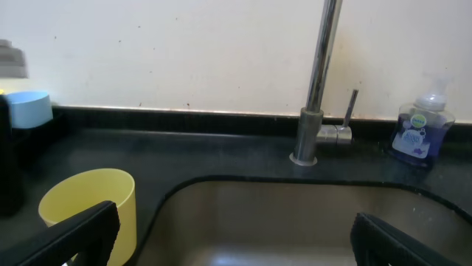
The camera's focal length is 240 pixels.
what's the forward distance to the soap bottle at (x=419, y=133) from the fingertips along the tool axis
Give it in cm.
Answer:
Looks like 29.7 centimeters.
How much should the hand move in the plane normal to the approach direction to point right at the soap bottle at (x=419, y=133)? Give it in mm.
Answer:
Move the gripper 312 millimeters to the right and 119 millimeters down.
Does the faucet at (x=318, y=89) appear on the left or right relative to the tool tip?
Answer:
Right, no doubt.
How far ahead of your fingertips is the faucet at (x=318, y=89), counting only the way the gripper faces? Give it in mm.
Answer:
Estimated 283 millimeters.
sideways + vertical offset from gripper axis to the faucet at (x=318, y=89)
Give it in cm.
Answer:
In the end effector's frame, pointing the fingers straight at the faucet at (x=318, y=89) calls for a shift of 12.0 centimeters to the right and 3.7 centimeters down.
